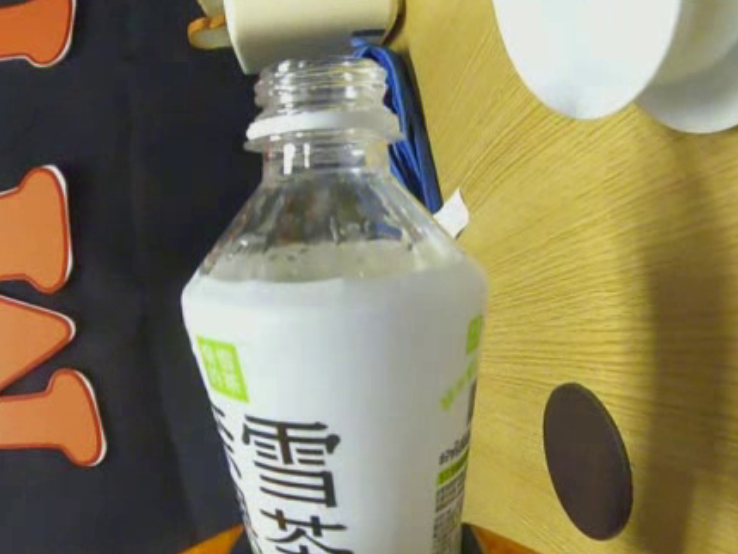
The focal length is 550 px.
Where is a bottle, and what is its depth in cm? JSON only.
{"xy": [336, 289], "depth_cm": 8.0}
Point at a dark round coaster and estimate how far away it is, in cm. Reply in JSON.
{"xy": [589, 461], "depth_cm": 23.4}
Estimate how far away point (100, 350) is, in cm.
52.1
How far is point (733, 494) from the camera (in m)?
0.14
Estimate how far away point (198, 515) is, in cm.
52.9
